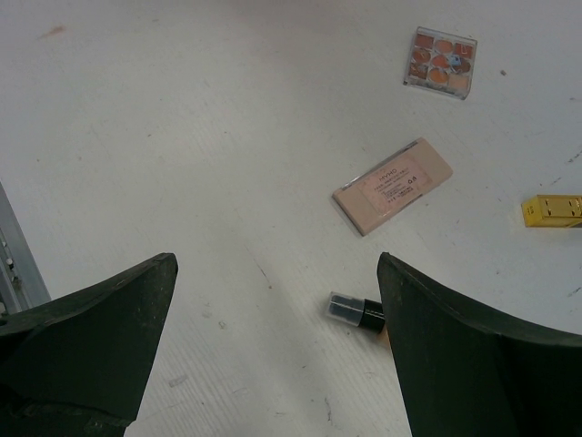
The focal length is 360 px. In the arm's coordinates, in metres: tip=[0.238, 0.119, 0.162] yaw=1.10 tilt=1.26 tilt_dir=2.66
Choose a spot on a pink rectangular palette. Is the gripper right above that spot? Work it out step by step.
Pink rectangular palette: at (393, 185)
Spot straight below the gripper: (274, 310)
Offset right in the picture ≈ 0.102 m
Offset up in the picture ≈ 0.108 m
Picture right, in the arm's axes = (cos(yaw), sin(yaw)) = (cos(1.10), sin(1.10)) = (0.454, 0.891)
Picture up, in the arm's axes = (-sin(yaw), cos(yaw)) = (-0.891, 0.454)
Move = offset right × picture right + offset up × picture up = 0.102 × (0.454, 0.891) + 0.108 × (-0.891, 0.454) = (-0.050, 0.140) m
Goal = tip + move = (0.238, 0.119) + (-0.050, 0.140) = (0.188, 0.259) m
Length of the move = √((-0.050)² + 0.140²) = 0.149 m
Lined up (within 0.02 m)? 0.149 ≥ 0.02, so no
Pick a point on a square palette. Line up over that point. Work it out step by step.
Square palette: at (441, 62)
Spot straight below the gripper: (274, 310)
Offset right in the picture ≈ 0.167 m
Offset up in the picture ≈ 0.252 m
Picture right, in the arm's axes = (cos(yaw), sin(yaw)) = (cos(1.10), sin(1.10)) = (0.454, 0.891)
Picture up, in the arm's axes = (-sin(yaw), cos(yaw)) = (-0.891, 0.454)
Move = offset right × picture right + offset up × picture up = 0.167 × (0.454, 0.891) + 0.252 × (-0.891, 0.454) = (-0.149, 0.263) m
Goal = tip + move = (0.238, 0.119) + (-0.149, 0.263) = (0.089, 0.382) m
Length of the move = √((-0.149)² + 0.263²) = 0.302 m
Lined up to begin with (within 0.02 m)? 0.302 ≥ 0.02, so no
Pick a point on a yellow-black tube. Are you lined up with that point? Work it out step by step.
Yellow-black tube: at (553, 210)
Spot straight below the gripper: (274, 310)
Offset right in the picture ≈ 0.234 m
Offset up in the picture ≈ 0.082 m
Picture right, in the arm's axes = (cos(yaw), sin(yaw)) = (cos(1.10), sin(1.10)) = (0.454, 0.891)
Picture up, in the arm's axes = (-sin(yaw), cos(yaw)) = (-0.891, 0.454)
Move = offset right × picture right + offset up × picture up = 0.234 × (0.454, 0.891) + 0.082 × (-0.891, 0.454) = (0.033, 0.246) m
Goal = tip + move = (0.238, 0.119) + (0.033, 0.246) = (0.271, 0.365) m
Length of the move = √(0.033² + 0.246²) = 0.248 m
Lined up (within 0.02 m)? 0.248 ≥ 0.02, so no
